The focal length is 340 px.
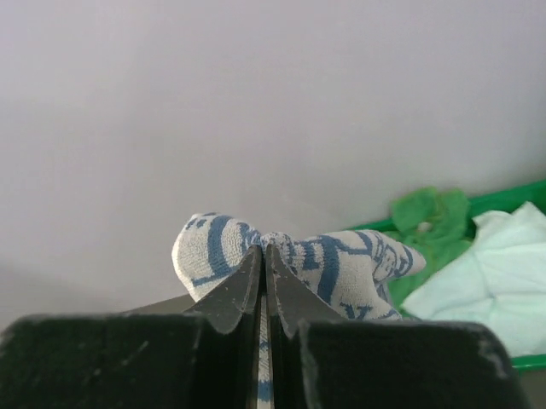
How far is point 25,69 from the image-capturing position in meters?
0.371

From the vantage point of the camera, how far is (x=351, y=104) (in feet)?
1.383

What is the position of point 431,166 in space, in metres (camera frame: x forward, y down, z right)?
(0.498, -0.061, 0.237)

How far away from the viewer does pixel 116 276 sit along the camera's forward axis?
648mm

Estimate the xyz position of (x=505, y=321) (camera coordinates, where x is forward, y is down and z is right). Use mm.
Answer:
(425, 147, 299)

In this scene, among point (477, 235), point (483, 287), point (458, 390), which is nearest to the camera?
point (458, 390)

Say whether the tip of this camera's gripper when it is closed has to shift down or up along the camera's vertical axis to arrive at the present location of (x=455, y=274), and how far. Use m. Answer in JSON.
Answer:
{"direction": "down", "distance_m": 0.076}

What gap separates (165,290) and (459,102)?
0.617 m

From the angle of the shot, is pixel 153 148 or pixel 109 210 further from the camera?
pixel 109 210

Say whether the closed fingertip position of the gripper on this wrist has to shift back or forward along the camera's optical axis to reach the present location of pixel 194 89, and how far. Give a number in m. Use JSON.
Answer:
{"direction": "forward", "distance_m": 0.249}

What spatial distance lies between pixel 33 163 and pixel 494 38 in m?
0.601

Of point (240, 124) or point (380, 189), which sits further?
point (380, 189)

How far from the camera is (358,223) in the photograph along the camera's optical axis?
0.578 metres

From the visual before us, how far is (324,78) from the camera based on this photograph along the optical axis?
39.7 cm

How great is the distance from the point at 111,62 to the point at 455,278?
52.3 centimetres

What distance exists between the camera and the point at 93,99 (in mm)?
399

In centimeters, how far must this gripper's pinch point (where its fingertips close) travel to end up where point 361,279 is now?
4.6

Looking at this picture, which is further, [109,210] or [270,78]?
[109,210]

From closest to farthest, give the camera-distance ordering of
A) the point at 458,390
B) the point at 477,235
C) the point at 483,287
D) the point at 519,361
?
the point at 458,390
the point at 519,361
the point at 483,287
the point at 477,235

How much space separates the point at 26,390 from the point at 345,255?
13.4 centimetres

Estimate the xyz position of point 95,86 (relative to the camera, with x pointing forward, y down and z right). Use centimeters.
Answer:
(38.9, -14.2, -20.9)

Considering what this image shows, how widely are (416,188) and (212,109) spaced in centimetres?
33.8

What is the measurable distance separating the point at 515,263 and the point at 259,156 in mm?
389

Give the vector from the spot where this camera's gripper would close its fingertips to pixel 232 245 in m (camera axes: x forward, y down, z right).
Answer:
(0.002, -0.003, -0.014)

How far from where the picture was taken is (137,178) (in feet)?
1.590

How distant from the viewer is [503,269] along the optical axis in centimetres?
46.1

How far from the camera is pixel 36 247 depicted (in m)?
0.578
